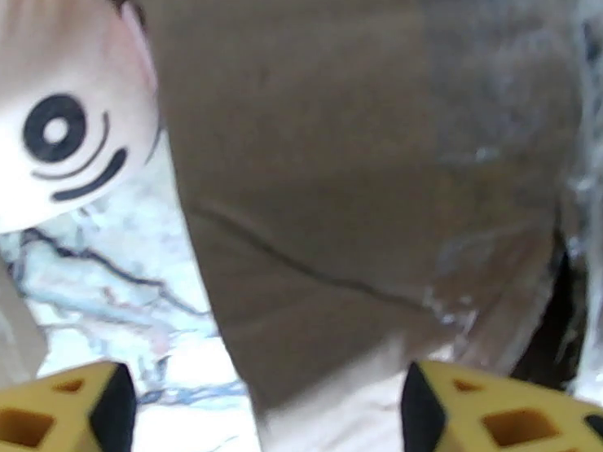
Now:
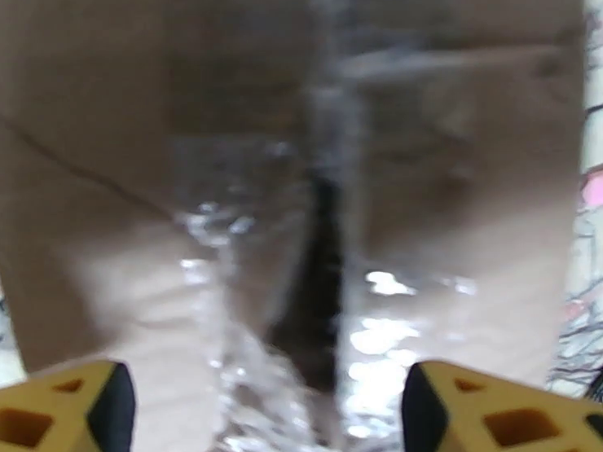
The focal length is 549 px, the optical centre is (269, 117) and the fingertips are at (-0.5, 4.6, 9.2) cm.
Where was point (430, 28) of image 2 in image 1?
out of view
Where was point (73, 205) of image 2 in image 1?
[328, 315]
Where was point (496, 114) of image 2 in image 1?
out of view
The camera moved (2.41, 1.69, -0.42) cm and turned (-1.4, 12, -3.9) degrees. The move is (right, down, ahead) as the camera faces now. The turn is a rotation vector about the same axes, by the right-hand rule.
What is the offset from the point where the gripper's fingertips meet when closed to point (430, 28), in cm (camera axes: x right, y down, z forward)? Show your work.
Match in image 1: out of view, so can't triangulate
Depth ≈ 9.9 cm
Right of the camera = (x - centre x) · depth / focal length = (430 - 269) · 9.9 / 549 = 2.9 cm
Down from the camera = (y - centre y) · depth / focal length = (28 - 117) · 9.9 / 549 = -1.6 cm
Offset = (right, down, depth) - fingertips = (2.9, -1.6, 9.9) - (-0.5, 4.6, 9.2) = (3.4, -6.2, 0.7) cm
Between the fingers? no
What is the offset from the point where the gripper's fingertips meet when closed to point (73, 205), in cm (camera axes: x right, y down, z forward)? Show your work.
Match in image 1: (328, 315)
Lens distortion: too large to triangulate
Depth ≈ 9.2 cm
Right of the camera ≈ -3.5 cm
Down from the camera ≈ 1.6 cm
Offset = (right, down, depth) - fingertips = (-3.5, 1.6, 9.2) - (-0.5, 4.6, 9.2) = (-3.0, -3.0, 0.0) cm
Between the fingers? no
